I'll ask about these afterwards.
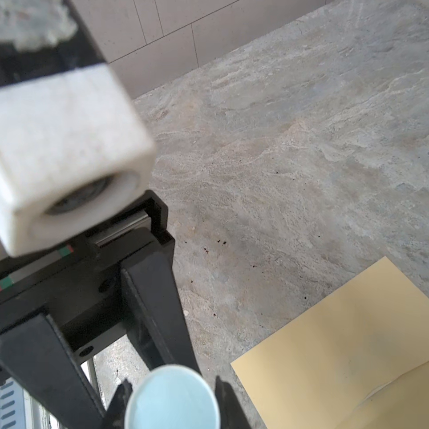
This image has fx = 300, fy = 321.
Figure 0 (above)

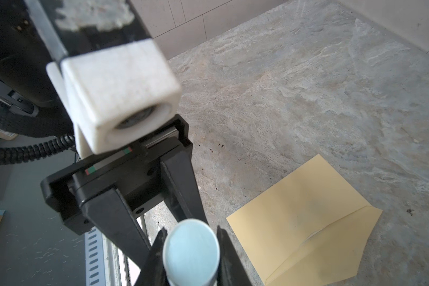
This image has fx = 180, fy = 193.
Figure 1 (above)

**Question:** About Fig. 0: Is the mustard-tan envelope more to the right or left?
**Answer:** Right.

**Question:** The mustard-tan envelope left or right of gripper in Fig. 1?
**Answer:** Right.

